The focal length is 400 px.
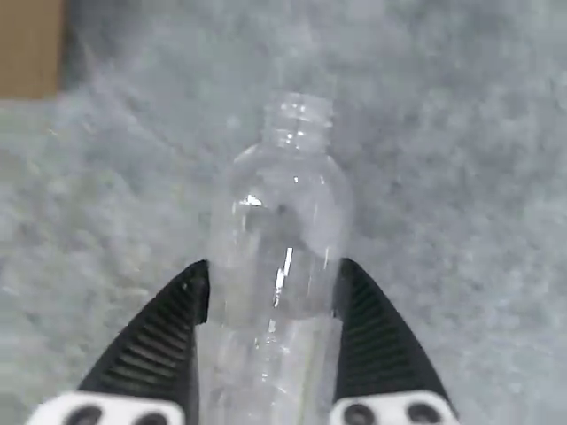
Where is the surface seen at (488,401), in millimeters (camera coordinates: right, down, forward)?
(81, 77, 164)

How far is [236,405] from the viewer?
14.3cm

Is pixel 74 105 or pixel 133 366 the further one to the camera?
pixel 74 105

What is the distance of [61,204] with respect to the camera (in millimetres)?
126

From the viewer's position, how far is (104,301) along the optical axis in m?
0.137

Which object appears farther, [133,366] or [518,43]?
[518,43]

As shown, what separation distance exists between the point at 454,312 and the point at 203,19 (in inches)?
5.18

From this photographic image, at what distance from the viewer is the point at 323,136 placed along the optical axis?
12.5 cm

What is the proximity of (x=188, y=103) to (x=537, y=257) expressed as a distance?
0.132 meters

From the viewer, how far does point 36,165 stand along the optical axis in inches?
4.82

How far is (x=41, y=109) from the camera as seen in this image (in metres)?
0.118

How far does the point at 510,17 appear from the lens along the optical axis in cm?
12.2

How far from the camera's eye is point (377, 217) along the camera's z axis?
0.136 metres

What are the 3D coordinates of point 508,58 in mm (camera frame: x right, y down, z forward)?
(68, -48, 125)

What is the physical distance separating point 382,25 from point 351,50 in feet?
0.038

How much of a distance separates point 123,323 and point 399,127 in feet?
0.376
